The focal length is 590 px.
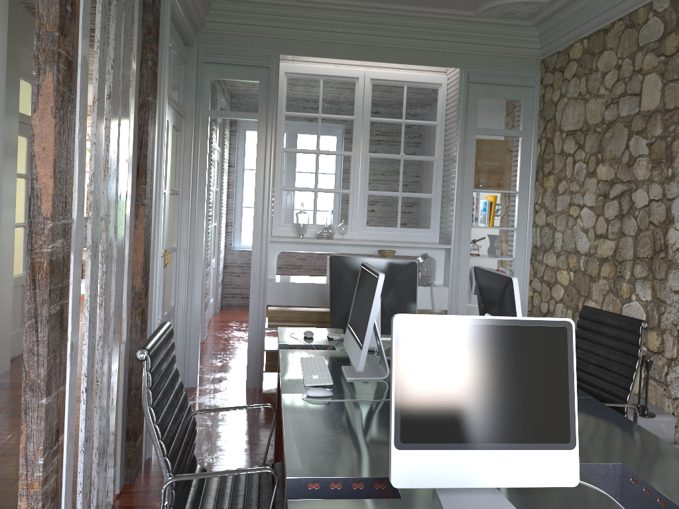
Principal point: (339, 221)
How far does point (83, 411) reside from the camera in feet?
7.46

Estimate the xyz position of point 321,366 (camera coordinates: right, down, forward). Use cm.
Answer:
(-8, 66, 268)

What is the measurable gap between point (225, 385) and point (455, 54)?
3273 mm

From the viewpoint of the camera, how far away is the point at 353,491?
163 centimetres

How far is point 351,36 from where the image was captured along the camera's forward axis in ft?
15.1

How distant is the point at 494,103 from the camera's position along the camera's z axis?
595cm

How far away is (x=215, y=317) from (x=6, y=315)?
2924mm

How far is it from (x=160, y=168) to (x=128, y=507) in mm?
1737

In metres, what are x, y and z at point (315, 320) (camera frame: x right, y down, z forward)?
(-0.19, 0.79, 4.69)

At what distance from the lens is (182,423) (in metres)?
2.04

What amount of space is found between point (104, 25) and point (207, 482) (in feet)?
5.89

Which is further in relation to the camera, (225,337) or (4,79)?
(225,337)

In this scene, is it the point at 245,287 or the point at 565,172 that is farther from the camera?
the point at 245,287

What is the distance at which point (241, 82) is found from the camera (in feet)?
15.3

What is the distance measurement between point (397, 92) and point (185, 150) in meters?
1.89

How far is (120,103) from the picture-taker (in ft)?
8.50

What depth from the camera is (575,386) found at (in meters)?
1.51

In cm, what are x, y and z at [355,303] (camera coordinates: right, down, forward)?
(8, 39, 278)

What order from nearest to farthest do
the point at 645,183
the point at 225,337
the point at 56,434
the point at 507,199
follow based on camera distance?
the point at 56,434
the point at 645,183
the point at 507,199
the point at 225,337

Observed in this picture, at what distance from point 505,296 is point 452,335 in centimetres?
114

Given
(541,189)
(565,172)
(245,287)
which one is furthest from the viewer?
(245,287)

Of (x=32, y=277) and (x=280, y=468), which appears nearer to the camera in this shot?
(x=32, y=277)

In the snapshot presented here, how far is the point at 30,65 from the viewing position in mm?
5254
